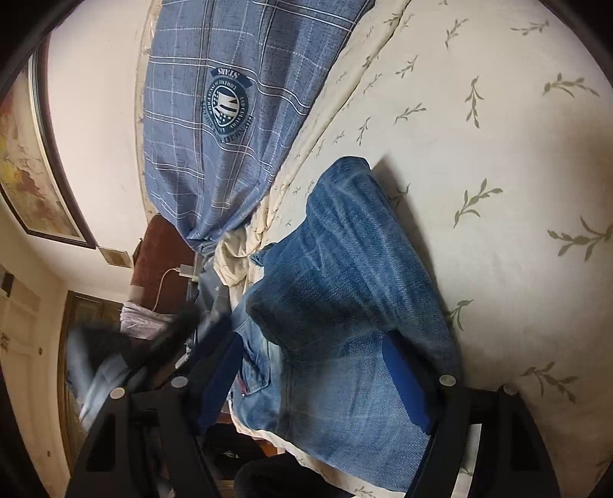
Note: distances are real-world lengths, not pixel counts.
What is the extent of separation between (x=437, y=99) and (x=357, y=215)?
8.6 cm

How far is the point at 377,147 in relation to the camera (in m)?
0.146

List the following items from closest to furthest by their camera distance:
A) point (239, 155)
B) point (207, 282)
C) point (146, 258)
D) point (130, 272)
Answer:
point (239, 155)
point (207, 282)
point (146, 258)
point (130, 272)

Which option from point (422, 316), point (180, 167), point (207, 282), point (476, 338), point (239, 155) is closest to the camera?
point (476, 338)

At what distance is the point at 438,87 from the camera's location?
8.9 cm

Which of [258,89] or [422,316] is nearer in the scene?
[422,316]

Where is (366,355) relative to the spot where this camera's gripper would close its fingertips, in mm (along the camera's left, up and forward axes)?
(-32, -15, 0)

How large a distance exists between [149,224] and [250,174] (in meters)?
0.938

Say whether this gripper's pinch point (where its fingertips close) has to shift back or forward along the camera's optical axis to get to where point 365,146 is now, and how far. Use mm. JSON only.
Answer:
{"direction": "forward", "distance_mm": 31}

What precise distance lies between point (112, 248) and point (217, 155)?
1.537 metres

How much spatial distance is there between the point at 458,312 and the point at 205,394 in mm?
105

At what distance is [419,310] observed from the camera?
3.80 inches

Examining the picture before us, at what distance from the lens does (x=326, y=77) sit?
25.2cm

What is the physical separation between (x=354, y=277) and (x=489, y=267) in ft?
0.241

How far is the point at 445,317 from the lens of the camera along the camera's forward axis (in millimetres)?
91

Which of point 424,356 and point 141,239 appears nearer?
point 424,356

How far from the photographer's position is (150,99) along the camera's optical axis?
14.10 inches

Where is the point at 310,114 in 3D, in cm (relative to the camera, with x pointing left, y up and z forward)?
(-0.2, 22.8, 29.5)

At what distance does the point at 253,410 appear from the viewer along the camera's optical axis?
0.866ft

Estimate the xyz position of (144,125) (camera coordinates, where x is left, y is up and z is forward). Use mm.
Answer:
(443, 383, 423)

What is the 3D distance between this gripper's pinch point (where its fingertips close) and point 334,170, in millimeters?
97

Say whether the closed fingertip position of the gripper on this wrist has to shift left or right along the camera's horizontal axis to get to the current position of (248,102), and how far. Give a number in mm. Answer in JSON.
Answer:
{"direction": "left", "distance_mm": 115}

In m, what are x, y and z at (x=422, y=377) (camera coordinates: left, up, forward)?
(-0.042, -0.041, 0.074)

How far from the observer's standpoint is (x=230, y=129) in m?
0.384

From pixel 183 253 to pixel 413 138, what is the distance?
1140mm

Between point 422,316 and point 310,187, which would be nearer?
point 422,316

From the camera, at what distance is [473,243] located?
0.081 m
